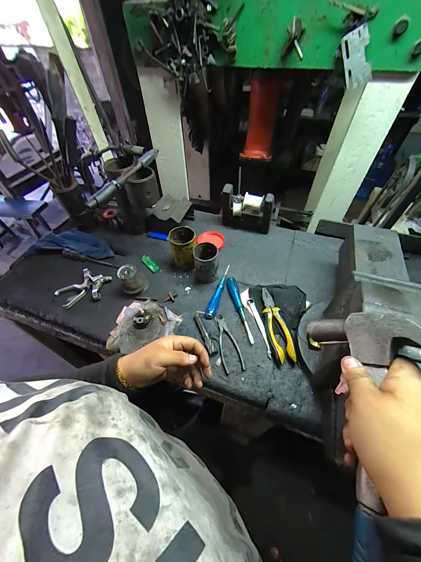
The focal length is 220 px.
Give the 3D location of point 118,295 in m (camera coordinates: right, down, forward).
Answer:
(-0.273, 0.044, 0.656)

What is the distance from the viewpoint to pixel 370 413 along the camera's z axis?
0.529 feet

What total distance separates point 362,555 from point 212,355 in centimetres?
37.1

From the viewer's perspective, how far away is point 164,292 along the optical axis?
25.38 inches

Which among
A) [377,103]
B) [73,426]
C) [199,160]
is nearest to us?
[73,426]

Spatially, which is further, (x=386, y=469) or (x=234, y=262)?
(x=234, y=262)

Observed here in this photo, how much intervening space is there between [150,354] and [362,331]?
258mm

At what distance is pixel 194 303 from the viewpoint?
61.6cm

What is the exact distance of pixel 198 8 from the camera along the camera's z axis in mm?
495

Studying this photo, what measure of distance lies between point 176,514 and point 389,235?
662mm

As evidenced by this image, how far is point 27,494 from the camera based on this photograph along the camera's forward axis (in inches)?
5.26

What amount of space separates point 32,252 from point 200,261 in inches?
24.05

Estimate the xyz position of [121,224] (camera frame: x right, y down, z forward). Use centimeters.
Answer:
(-33.7, -21.3, 83.0)

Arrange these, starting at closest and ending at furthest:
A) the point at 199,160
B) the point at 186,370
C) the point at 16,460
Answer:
the point at 16,460, the point at 186,370, the point at 199,160

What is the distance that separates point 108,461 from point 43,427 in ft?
0.19

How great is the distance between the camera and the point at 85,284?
0.66 metres

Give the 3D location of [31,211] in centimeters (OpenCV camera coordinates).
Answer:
(-179.5, -69.4, 219.9)

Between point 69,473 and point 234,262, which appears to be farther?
point 234,262

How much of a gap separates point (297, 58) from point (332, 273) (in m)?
0.55

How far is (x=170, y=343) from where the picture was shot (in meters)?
0.34

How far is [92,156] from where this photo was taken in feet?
2.46

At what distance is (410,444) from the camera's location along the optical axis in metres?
0.14

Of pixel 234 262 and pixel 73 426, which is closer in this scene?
pixel 73 426
